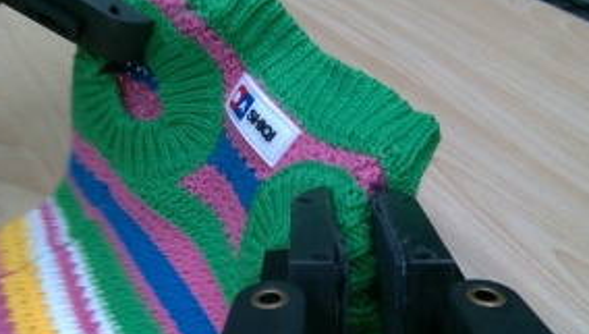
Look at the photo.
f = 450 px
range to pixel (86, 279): 18.8 centimeters
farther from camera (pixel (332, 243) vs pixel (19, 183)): pixel (19, 183)
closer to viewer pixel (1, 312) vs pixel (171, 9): pixel (171, 9)
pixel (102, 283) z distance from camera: 18.6 centimeters
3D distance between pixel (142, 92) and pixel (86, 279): 8.2 centimeters
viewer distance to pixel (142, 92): 17.1 centimeters
